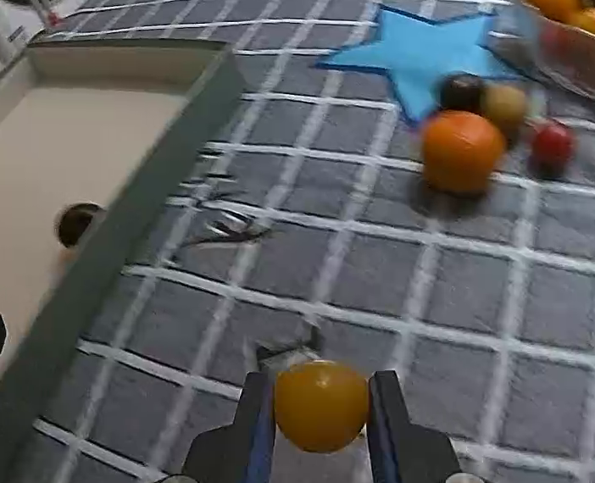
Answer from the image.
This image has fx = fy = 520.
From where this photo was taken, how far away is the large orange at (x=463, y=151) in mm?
211 millimetres.
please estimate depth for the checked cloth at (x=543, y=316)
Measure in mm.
189 millimetres.
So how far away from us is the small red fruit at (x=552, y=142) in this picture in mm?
219 millimetres.
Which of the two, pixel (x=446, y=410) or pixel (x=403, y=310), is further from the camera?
Pixel (x=403, y=310).
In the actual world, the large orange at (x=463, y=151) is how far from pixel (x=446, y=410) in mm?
107 millimetres.
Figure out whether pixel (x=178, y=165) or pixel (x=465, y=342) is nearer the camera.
Pixel (x=465, y=342).
